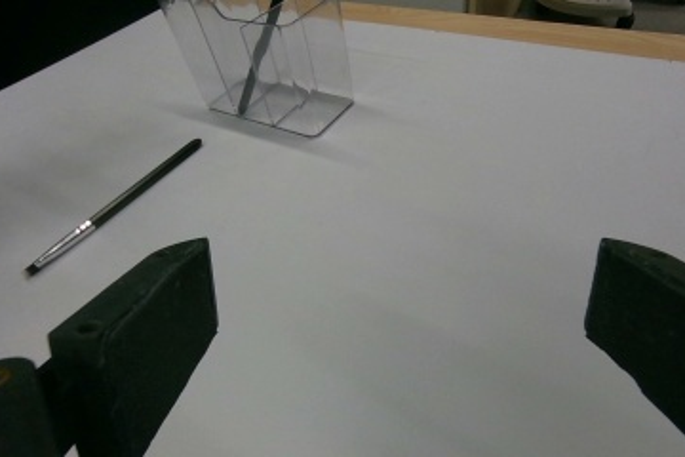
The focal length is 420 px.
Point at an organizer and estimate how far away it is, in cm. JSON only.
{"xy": [263, 50], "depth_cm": 27.6}
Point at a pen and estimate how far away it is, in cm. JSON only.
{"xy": [113, 208], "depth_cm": 28.7}
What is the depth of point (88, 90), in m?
0.429
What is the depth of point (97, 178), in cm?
32.0
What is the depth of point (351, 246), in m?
0.240
